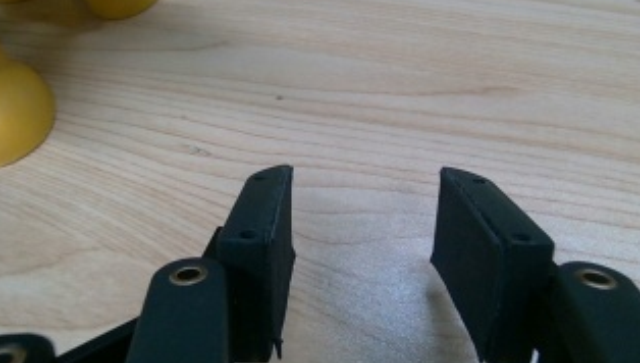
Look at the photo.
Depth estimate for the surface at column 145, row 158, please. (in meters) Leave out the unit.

0.152

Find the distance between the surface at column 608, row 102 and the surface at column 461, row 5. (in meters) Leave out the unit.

0.070

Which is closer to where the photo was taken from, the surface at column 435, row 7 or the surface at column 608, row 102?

surface at column 608, row 102

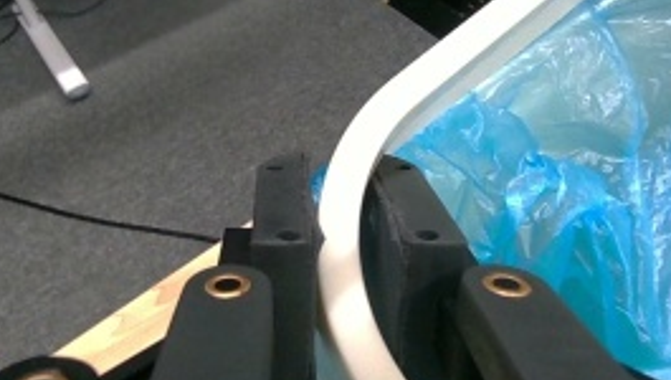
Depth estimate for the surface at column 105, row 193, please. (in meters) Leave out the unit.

1.215

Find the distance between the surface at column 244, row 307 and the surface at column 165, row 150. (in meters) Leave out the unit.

1.286

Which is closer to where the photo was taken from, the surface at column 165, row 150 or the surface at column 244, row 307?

surface at column 244, row 307

